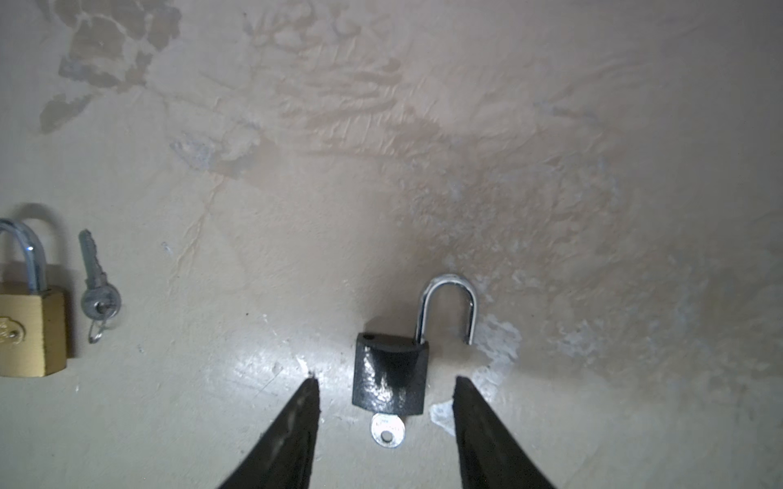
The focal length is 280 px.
(1) Which side of the dark padlock at (390, 365), left or right from the camera's view, is farther from the thin metal key at (102, 301) for a hand to reach in?
Solution: right
(2) If a cloth were dragged sideways across the view toward the left, which would be the final one it met, the thin metal key at (102, 301) or the dark padlock at (390, 365)?
Solution: the thin metal key
